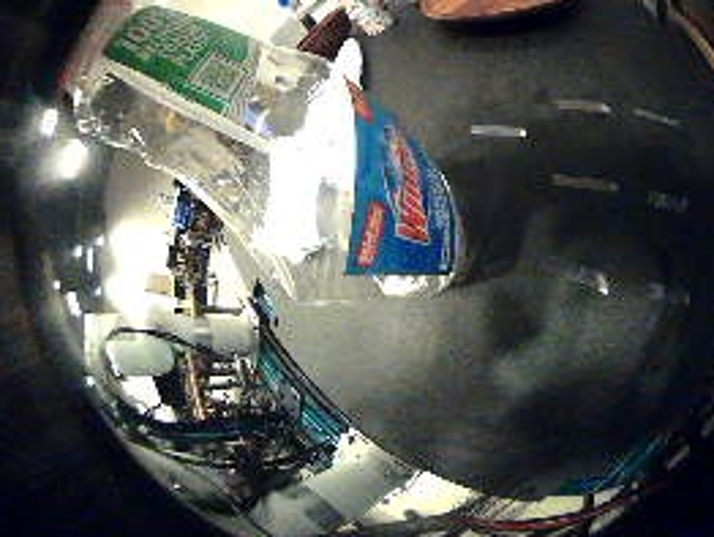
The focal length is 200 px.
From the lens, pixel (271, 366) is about 51 cm away.
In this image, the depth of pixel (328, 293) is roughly 8 cm.
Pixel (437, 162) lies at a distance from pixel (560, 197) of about 11 cm.
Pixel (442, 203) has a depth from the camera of 11 cm.
